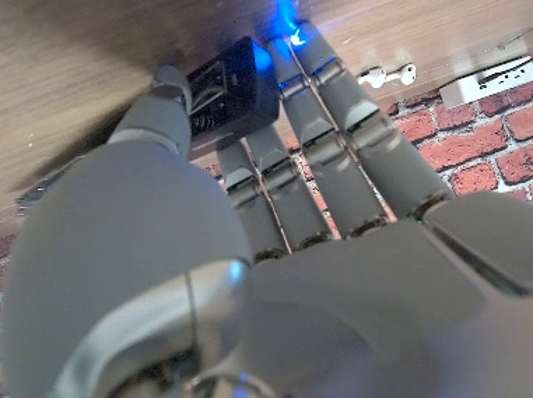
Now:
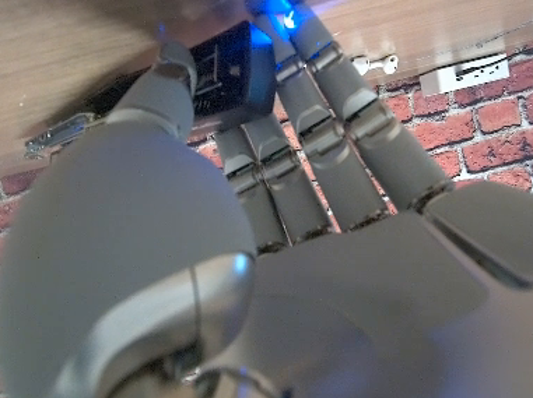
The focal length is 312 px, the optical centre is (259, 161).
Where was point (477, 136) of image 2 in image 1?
[511, 144]
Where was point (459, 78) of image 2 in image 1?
[482, 86]
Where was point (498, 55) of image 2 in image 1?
[522, 58]
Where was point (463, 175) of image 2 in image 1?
[501, 187]
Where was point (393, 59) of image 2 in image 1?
[411, 68]
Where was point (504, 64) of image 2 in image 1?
[529, 67]
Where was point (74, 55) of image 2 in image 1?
[72, 82]
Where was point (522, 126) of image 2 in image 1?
out of view
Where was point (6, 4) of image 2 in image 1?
out of view
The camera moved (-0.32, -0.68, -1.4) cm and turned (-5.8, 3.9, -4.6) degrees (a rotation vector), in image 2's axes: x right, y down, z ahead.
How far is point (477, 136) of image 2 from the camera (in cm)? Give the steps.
Match in image 1: (511, 144)
Lens distortion: small
Corrected for the turn = (511, 144) rotated by (5.8, -3.9, 4.6) degrees = (481, 132)
Shift in x = 481 − 477 = 4 px, too small to triangulate
Depth by eye ≈ 67.5 cm
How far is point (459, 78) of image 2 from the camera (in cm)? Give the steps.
Match in image 1: (482, 86)
Lens distortion: small, but non-square pixels can throw off triangulation
Depth by eye ≈ 59.4 cm
